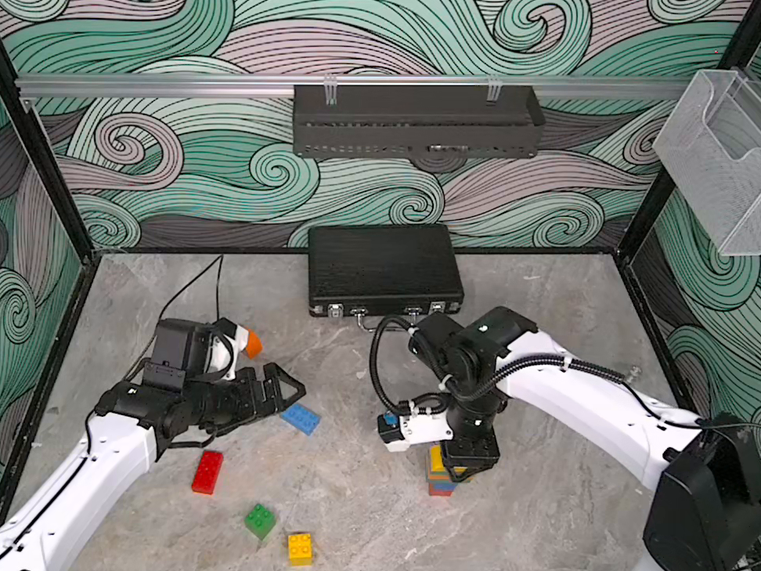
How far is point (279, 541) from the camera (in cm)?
84.8
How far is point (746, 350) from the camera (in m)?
0.935
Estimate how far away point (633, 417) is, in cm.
49.2
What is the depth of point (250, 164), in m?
1.126
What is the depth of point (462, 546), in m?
0.848
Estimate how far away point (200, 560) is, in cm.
83.3
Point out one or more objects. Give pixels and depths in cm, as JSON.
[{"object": "yellow square lego brick", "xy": [300, 547], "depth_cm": 80.7}, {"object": "black hard case", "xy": [350, 269], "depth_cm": 112.6}, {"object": "red long lego brick", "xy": [210, 463], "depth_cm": 90.9}]
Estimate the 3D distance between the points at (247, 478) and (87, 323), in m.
0.469
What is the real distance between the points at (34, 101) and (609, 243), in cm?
120.1
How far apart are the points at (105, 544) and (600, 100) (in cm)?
110.2
